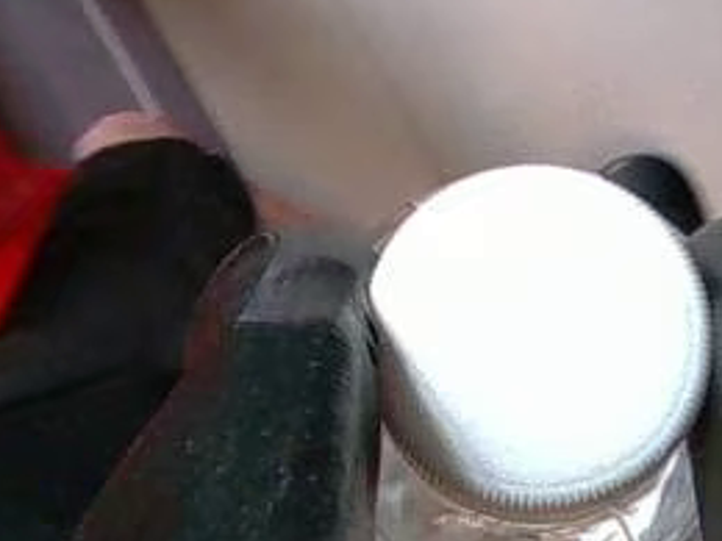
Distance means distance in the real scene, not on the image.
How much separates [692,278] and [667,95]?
1.886ft

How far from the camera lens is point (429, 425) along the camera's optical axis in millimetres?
86

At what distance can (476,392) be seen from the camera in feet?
0.28

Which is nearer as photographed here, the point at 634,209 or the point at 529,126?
the point at 634,209

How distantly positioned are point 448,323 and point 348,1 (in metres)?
0.59

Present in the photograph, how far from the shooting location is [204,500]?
0.06 metres

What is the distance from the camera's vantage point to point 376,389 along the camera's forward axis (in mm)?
85

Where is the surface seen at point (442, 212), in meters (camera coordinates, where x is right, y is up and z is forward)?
(0.007, 0.005, 0.093)

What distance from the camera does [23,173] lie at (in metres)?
0.61

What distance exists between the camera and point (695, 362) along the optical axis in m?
0.08

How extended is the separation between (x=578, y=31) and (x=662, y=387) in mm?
581

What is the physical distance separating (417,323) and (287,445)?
0.084ft

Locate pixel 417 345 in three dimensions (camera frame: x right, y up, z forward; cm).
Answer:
(0.5, -0.6, 8.8)

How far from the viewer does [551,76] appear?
0.64 metres

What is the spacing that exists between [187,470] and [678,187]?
600 mm

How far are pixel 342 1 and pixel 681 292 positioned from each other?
593 millimetres

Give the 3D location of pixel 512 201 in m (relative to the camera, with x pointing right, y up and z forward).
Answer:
(0.012, 0.006, 0.092)

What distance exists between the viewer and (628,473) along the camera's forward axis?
0.08 metres

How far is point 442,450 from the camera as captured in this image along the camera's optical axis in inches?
3.37
